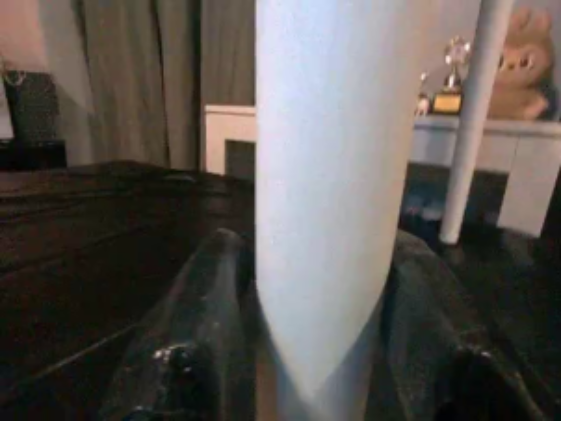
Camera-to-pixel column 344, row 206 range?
3.0 in from the camera.
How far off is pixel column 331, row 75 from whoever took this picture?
The camera is 2.7 in from pixel column 331, row 75.
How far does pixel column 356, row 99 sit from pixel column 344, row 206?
My estimate is 0.9 in.
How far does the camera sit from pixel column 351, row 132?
It's about 2.8 in away.
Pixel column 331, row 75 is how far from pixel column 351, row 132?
Looks like 0.5 in.
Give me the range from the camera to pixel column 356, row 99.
That's 2.7 in.
